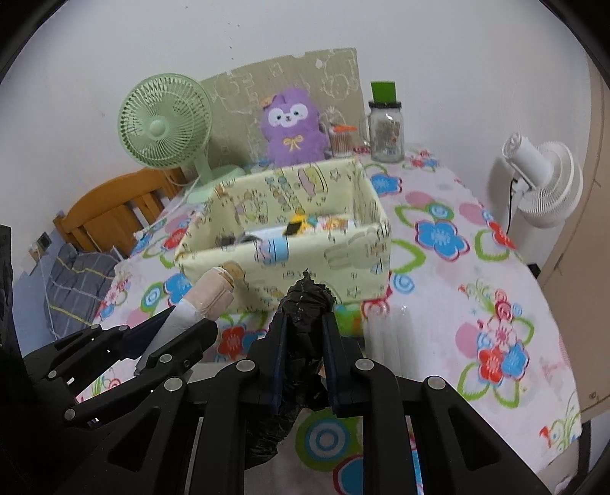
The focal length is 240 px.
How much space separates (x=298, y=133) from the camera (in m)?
0.45

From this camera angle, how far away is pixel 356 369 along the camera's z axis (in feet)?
0.24

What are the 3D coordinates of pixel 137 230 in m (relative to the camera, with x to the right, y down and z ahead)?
(-0.663, -0.121, 0.762)

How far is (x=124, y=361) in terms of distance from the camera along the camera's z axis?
0.23 m

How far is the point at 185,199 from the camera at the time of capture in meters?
0.52

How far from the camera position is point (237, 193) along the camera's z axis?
30.4cm

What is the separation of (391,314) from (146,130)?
1.668 ft

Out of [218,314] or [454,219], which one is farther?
[454,219]

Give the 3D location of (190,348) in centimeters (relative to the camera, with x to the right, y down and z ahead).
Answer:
(-6.1, 4.8, 11.1)

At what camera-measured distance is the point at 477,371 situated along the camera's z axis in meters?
0.15

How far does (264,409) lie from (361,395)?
1.25 inches

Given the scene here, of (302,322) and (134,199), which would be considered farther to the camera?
(134,199)

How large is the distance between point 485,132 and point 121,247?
1441mm

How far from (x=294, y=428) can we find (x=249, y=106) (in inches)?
25.73

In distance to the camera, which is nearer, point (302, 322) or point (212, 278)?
point (302, 322)

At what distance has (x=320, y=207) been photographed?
1.034ft

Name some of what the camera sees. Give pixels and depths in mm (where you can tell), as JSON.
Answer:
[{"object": "crumpled black plastic bag", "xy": [305, 327], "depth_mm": 111}, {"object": "clear plastic pack", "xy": [384, 335]}]

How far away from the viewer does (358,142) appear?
51.2 cm
